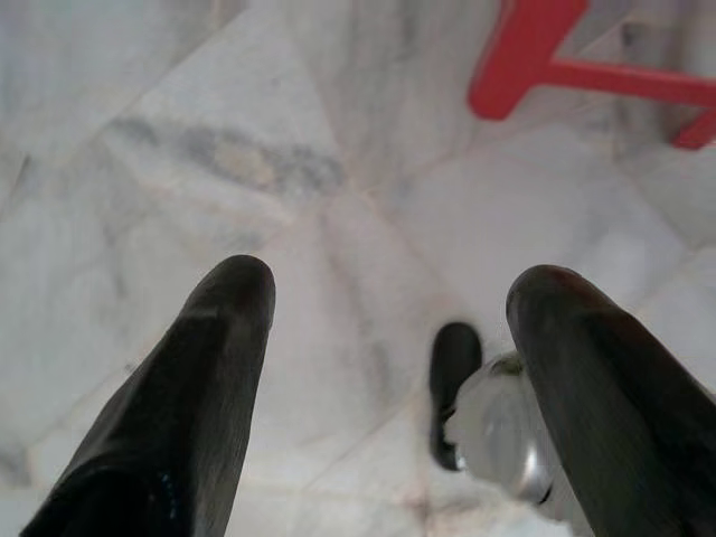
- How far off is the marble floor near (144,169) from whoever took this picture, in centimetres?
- 70.2 cm
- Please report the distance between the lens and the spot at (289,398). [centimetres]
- 65.1 cm
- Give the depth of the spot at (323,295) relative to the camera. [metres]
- 0.659 m
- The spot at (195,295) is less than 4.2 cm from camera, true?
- no
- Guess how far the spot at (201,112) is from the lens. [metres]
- 0.700 m
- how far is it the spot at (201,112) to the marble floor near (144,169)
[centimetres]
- 12.6 cm
